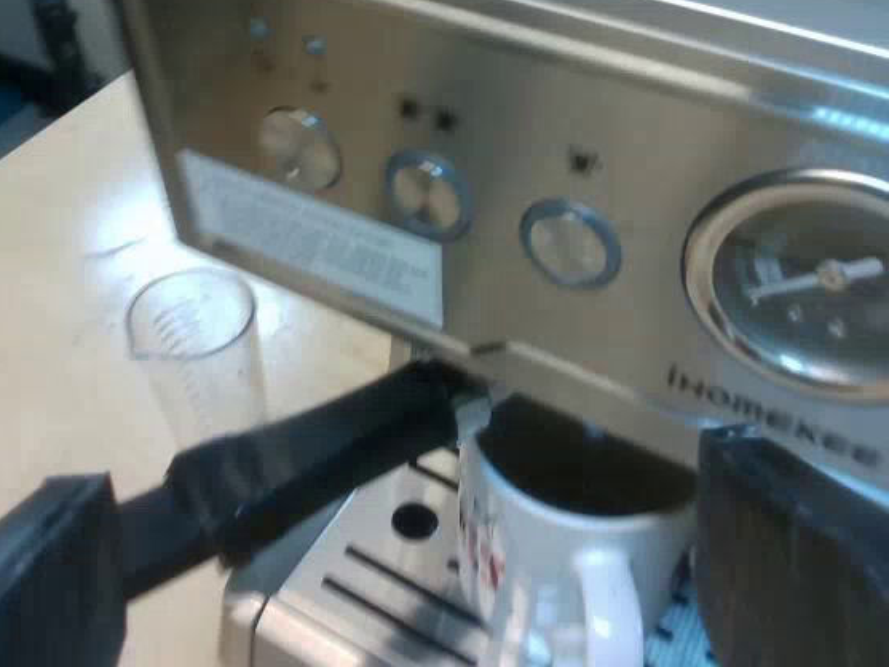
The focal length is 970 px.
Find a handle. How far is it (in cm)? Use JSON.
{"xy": [613, 627], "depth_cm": 27.4}
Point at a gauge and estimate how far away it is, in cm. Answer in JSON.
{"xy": [787, 256], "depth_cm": 16.2}
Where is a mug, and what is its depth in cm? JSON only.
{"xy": [575, 535], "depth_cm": 28.6}
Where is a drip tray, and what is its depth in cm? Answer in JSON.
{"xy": [358, 588], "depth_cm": 37.1}
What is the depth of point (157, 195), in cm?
62.8
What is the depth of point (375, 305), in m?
0.228
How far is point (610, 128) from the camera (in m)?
0.162
